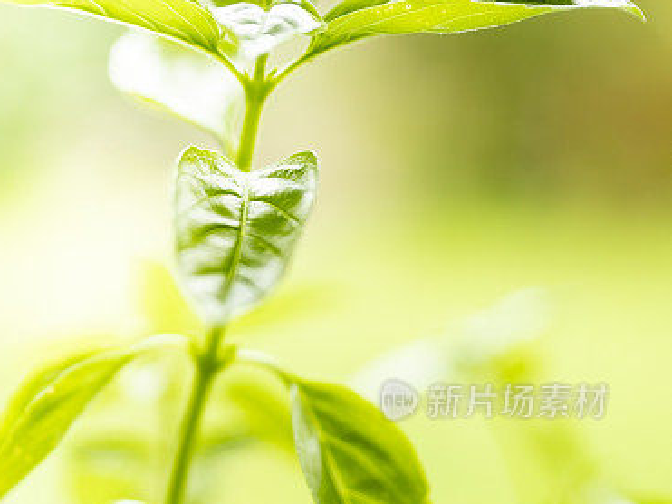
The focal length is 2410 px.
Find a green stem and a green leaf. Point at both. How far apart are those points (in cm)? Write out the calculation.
Green stem: at (207, 350), depth ~ 37.0 cm
Green leaf: at (459, 2), depth ~ 33.7 cm
Offset across the image ~ 5.9 cm
Depth offset = 37.0 - 33.7 = 3.3 cm
Distance = sqrt(offset across the image**2 + depth offset**2) = sqrt(5.9**2 + 3.3**2) = 6.8 cm
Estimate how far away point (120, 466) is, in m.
0.484
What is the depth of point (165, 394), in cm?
47.9
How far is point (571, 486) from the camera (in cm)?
47.8
